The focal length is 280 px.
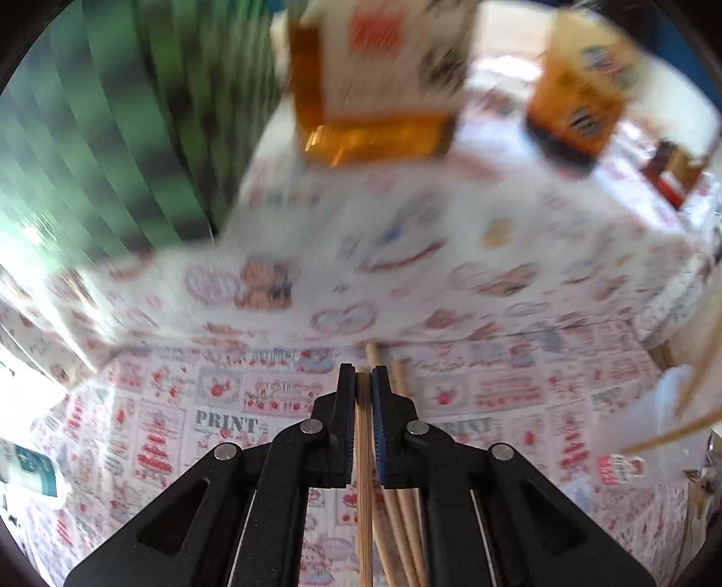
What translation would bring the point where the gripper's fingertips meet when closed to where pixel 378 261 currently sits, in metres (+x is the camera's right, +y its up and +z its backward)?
(0.008, 0.050, 0.022)

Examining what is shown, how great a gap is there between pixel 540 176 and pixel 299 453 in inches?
5.69

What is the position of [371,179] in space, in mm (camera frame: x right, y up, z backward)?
(4, 42, -89)

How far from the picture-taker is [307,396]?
0.623 feet

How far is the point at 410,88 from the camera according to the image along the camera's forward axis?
0.067 m

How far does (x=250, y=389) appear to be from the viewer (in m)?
0.191

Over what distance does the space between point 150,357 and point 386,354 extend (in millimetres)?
213

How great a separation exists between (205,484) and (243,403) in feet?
0.479

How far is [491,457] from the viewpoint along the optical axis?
5.8 centimetres

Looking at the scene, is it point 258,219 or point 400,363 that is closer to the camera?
point 258,219

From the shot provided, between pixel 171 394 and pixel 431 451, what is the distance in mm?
215

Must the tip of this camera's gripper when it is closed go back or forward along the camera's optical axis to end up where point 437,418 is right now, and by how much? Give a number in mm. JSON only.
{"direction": "forward", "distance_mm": 51}

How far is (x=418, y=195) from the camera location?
87 millimetres

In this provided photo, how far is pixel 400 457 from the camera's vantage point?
6.8cm

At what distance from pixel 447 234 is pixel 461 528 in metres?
0.092

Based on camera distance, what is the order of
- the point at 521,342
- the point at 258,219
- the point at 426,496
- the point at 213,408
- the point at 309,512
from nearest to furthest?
the point at 426,496, the point at 258,219, the point at 309,512, the point at 213,408, the point at 521,342

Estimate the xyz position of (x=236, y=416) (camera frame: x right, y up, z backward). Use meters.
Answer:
(-0.091, -0.085, -0.179)

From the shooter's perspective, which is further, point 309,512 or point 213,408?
point 213,408

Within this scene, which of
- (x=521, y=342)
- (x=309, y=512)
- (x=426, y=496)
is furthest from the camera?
(x=521, y=342)

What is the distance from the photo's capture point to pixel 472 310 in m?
0.150

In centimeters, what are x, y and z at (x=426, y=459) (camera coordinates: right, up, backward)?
(1.8, -4.2, -6.3)

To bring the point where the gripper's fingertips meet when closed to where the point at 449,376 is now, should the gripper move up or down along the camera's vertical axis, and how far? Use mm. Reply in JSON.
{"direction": "down", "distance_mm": 23}

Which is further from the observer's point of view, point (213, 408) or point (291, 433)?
point (213, 408)

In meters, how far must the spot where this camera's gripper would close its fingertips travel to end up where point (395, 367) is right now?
0.078

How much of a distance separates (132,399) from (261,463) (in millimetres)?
214

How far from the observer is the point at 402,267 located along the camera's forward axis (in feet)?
0.368

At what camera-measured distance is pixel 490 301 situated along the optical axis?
0.460 ft
